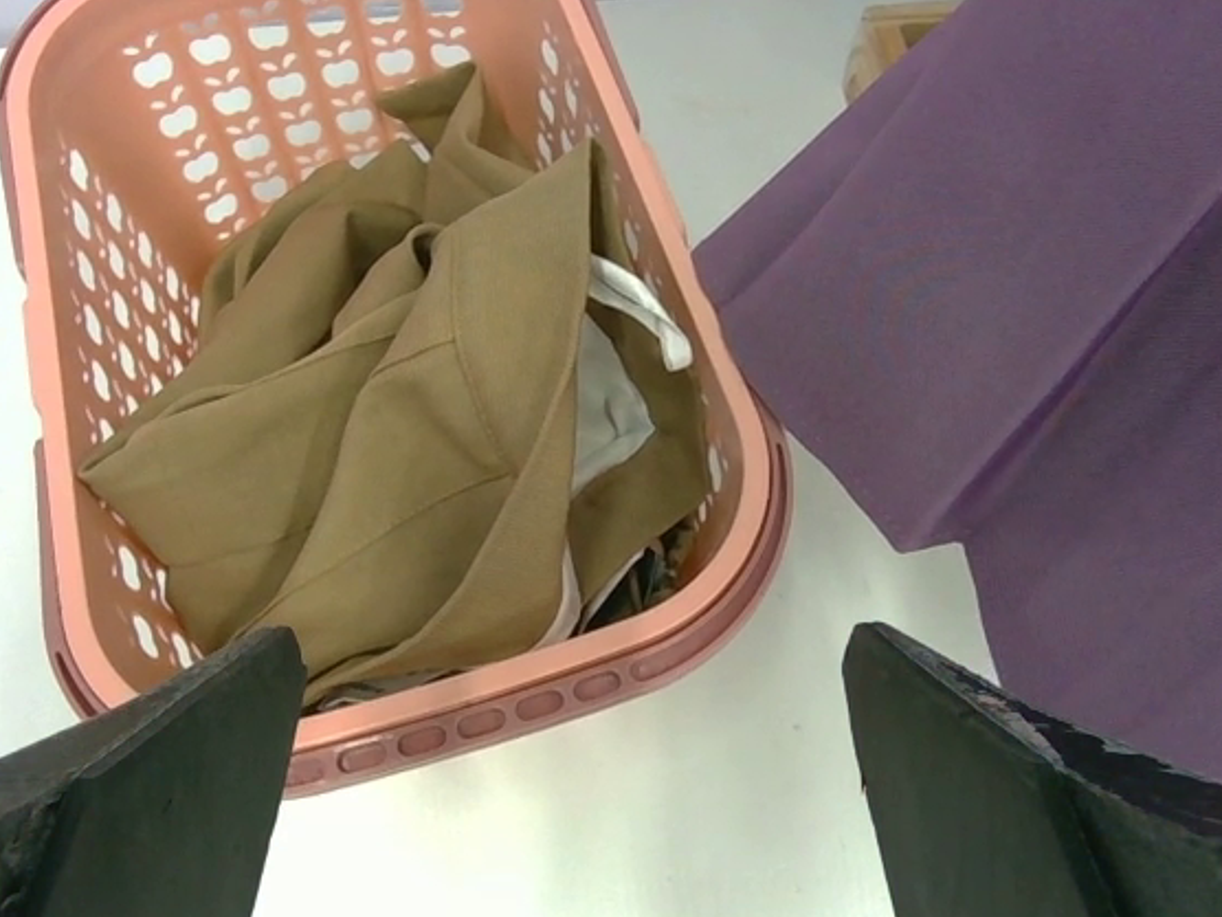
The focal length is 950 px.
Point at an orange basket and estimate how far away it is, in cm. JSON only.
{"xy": [183, 97], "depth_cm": 36.0}
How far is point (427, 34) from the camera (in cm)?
36.9
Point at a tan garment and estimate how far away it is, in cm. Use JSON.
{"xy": [339, 482], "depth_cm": 26.5}
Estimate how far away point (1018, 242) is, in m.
0.19
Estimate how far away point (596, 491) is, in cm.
31.9
